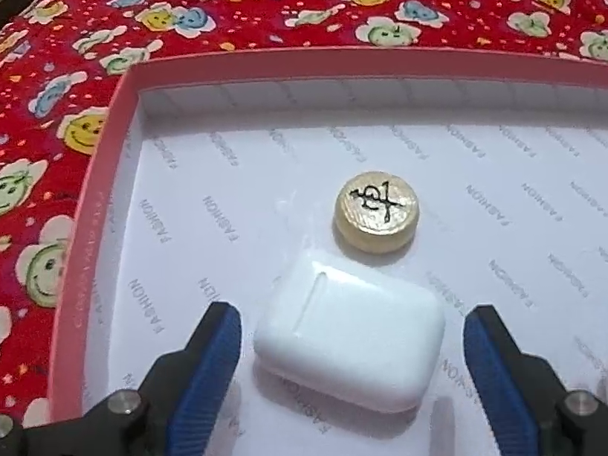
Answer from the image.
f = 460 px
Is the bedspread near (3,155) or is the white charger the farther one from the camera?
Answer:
The bedspread is deeper.
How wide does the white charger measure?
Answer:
My estimate is 54 mm.
